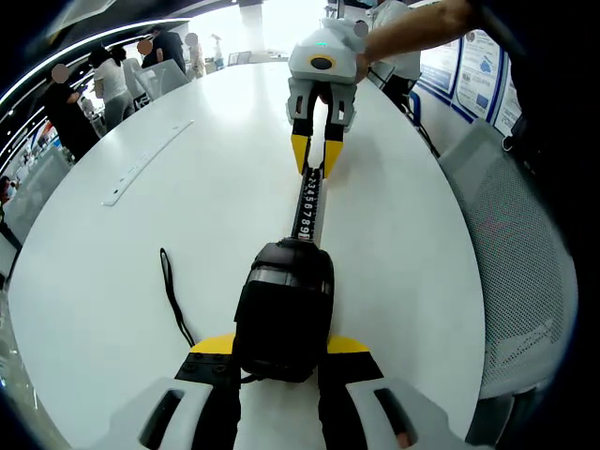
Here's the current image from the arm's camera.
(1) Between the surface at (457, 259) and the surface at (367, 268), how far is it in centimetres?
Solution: about 13.5 centimeters
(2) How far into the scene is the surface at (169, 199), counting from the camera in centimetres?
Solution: about 24.1 centimeters
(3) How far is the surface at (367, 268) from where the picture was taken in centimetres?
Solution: about 18.3 centimeters
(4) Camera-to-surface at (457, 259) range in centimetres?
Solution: about 18.4 centimeters
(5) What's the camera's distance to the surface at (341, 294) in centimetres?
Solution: about 17.0 centimeters
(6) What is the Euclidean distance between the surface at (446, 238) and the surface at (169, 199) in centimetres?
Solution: about 38.3 centimeters
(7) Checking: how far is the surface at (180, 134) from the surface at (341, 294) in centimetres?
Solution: about 45.6 centimeters
